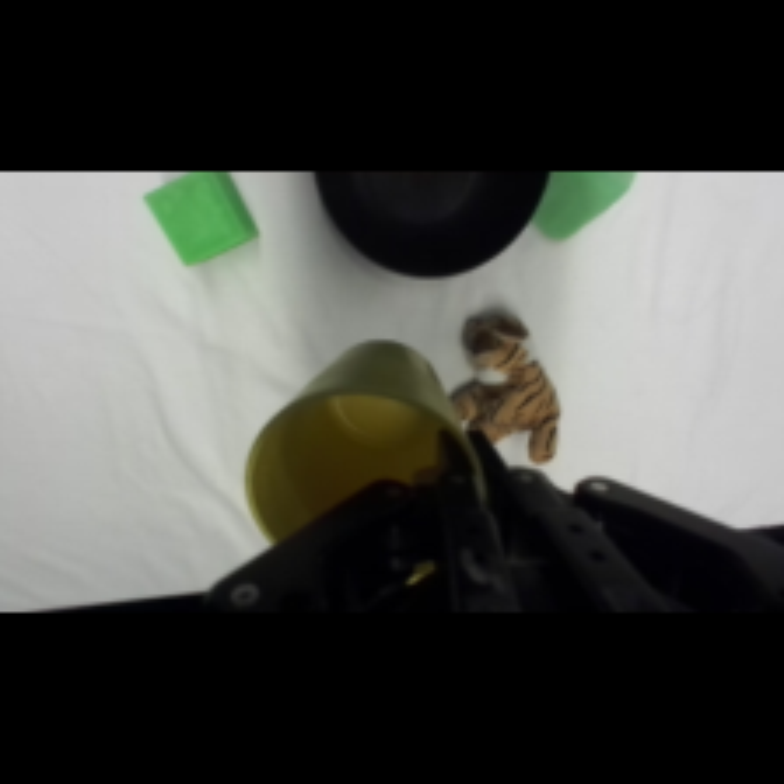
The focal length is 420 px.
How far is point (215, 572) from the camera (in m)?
0.508
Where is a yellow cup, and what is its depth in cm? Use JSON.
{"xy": [379, 411], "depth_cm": 21.0}
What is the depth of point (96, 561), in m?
0.489
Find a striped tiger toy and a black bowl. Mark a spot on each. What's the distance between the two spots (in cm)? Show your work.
Striped tiger toy: pixel (509, 393), depth ≈ 38.5 cm
Black bowl: pixel (421, 225), depth ≈ 37.1 cm
Offset across the image ≈ 16.8 cm
Depth offset = 38.5 − 37.1 = 1.4 cm
Total distance = √(offset across the image² + depth offset²) = √(16.8² + 1.4²) = 16.9 cm
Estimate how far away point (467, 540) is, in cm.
8.6
